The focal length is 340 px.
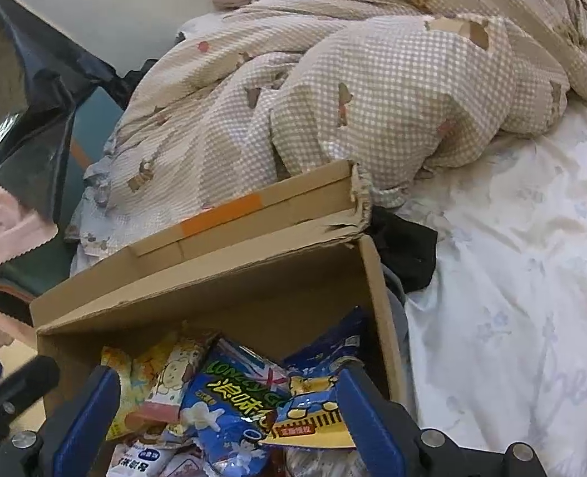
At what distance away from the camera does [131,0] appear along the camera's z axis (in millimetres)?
1103

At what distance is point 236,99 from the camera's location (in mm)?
451

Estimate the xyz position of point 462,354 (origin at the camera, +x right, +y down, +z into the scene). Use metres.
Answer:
(0.140, 0.086, 0.241)

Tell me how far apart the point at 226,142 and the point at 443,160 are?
28.0cm

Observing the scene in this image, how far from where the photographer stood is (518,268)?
258 millimetres

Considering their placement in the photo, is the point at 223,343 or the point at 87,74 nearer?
the point at 223,343

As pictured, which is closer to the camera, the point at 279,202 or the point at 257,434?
the point at 257,434

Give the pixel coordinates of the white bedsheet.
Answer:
(547, 300)

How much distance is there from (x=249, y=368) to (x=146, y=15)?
1.540m

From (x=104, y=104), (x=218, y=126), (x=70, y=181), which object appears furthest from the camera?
(x=104, y=104)

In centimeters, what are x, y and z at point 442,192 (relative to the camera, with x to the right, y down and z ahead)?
(16.5, -5.3, 35.0)

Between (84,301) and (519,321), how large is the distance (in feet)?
1.334

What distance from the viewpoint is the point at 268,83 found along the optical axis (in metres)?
0.456

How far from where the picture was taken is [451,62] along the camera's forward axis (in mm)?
270

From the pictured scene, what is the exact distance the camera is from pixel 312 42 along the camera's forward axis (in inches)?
17.60

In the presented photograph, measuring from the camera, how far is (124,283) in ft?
1.207

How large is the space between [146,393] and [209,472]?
3.21 inches

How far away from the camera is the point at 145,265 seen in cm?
39.4
